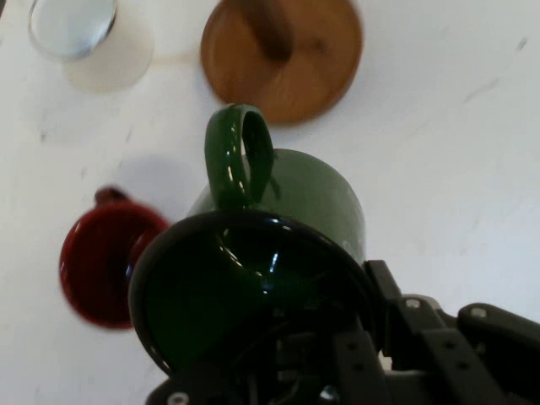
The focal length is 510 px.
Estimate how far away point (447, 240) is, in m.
0.405
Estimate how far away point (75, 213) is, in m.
0.495
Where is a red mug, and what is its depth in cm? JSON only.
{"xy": [98, 261], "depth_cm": 42.2}
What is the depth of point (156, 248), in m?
0.155
